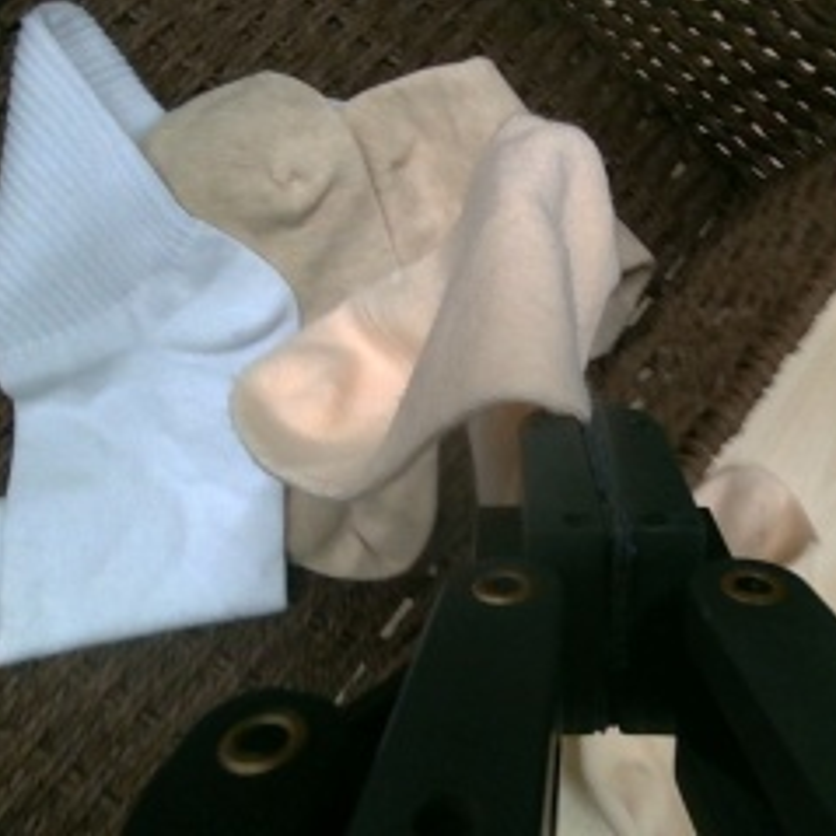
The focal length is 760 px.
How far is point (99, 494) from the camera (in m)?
0.23
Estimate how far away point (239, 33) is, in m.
0.26
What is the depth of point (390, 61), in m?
0.28
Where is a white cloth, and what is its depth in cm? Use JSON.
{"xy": [120, 306], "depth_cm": 22.8}
